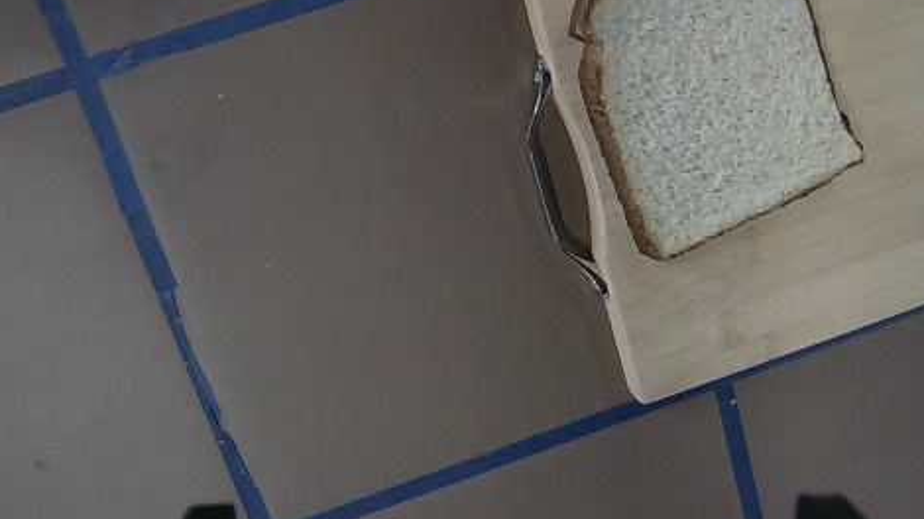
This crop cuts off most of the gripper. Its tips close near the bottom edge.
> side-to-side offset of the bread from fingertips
Something like 111 mm right.
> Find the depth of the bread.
Its depth is about 408 mm.
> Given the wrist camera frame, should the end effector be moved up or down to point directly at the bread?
Up.
